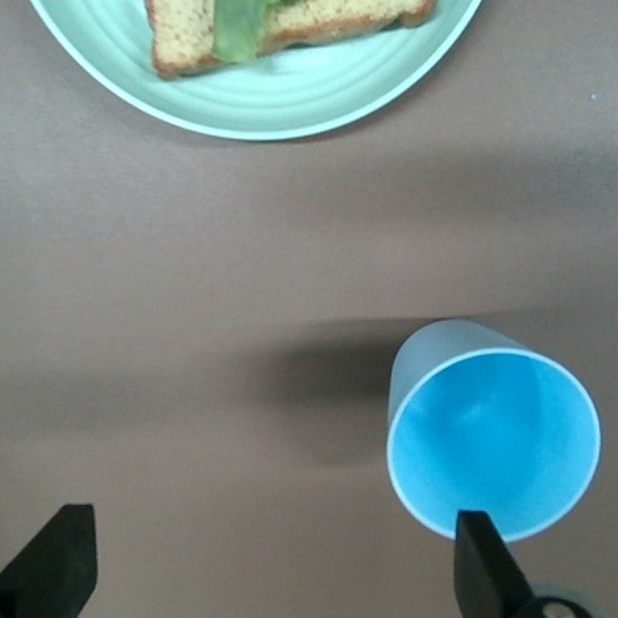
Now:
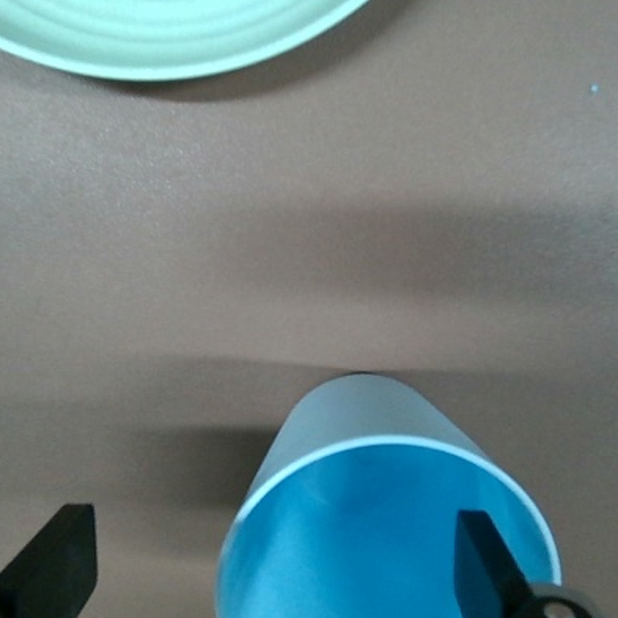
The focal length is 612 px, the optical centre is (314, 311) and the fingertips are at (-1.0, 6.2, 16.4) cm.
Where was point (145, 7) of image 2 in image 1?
[271, 82]
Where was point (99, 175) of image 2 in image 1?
[247, 201]
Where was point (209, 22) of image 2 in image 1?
[318, 87]
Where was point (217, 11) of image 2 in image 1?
[322, 78]
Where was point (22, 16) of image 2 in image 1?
[191, 101]
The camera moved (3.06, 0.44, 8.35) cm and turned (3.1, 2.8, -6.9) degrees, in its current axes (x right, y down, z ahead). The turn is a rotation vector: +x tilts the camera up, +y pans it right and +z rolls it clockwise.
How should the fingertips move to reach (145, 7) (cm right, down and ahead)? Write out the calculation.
In image 1: (271, 82)
Lens distortion: small
Corrected for the turn = (271, 82) rotated by (-3.1, -2.8, 6.9) degrees = (267, 113)
Shift in x = 267 - 145 = 122 px
Pixels from centre = 267 - 314 = -47 px
Depth = (focal length * move right - pixels from centre * move ahead) / shift = (612 * 3.06 - (-47) * 8.35) / 122 = (1872.72 - (-392.45)) / 122 = 2265.17 / 122 = 18.6 cm
Right of the camera = (x - centre x) * depth / focal length = (145 - 314) * 18.6 / 612 = -5.1 cm
Down from the camera = (y - centre y) * depth / focal length = (7 - 311) * 18.6 / 612 = -9.2 cm
Offset = (right, down, depth) - fingertips = (-5.1, -9.2, 18.6) - (-1.0, 6.2, 16.4) = (-4.1, -15.4, 2.2) cm
Between the fingers? no
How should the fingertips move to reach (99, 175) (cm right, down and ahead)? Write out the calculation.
In image 1: (247, 201)
Lens distortion: small
Corrected for the turn = (247, 201) rotated by (-3.1, -2.8, 6.9) degrees = (229, 225)
Shift in x = 229 - 99 = 130 px
Pixels from centre = 229 - 314 = -85 px
Depth = (focal length * move right - pixels from centre * move ahead) / shift = (612 * 3.06 - (-85) * 8.35) / 130 = (1872.72 - (-709.75)) / 130 = 2582.47 / 130 = 19.9 cm
Right of the camera = (x - centre x) * depth / focal length = (99 - 314) * 19.9 / 612 = -7.0 cm
Down from the camera = (y - centre y) * depth / focal length = (175 - 311) * 19.9 / 612 = -4.4 cm
Offset = (right, down, depth) - fingertips = (-7.0, -4.4, 19.9) - (-1.0, 6.2, 16.4) = (-6.0, -10.6, 3.5) cm
Between the fingers? no
